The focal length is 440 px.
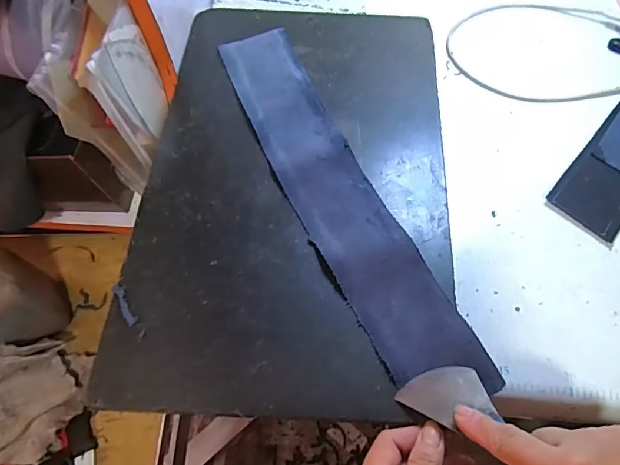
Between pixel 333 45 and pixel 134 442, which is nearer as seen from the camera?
pixel 333 45

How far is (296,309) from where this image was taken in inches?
13.14

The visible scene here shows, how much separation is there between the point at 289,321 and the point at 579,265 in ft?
0.808

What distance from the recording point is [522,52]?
465 millimetres

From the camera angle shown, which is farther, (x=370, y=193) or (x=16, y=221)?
(x=16, y=221)

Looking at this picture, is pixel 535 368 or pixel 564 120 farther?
pixel 564 120

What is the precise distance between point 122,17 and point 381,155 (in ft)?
0.809

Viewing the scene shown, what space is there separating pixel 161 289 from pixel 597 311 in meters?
0.346

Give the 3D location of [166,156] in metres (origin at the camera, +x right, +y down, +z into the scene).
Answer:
(-0.126, -0.068, 0.409)

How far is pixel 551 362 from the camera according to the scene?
1.067 ft

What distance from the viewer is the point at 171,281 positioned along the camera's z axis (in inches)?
13.86

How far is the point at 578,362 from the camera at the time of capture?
1.065ft

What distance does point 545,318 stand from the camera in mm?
342

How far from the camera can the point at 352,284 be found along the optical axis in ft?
1.084

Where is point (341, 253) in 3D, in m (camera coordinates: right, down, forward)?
(0.024, 0.016, 0.338)

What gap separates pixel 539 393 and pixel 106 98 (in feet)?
1.347

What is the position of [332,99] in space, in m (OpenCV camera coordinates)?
(0.022, -0.126, 0.421)

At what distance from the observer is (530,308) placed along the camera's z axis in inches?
13.65

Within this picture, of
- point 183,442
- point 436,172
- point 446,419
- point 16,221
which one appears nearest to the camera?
point 446,419

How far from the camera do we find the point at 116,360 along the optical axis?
326mm

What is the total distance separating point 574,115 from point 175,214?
0.389 m

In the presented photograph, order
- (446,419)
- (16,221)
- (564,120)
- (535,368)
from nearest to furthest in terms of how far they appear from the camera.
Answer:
1. (446,419)
2. (535,368)
3. (564,120)
4. (16,221)

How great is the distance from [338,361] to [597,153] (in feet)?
1.043
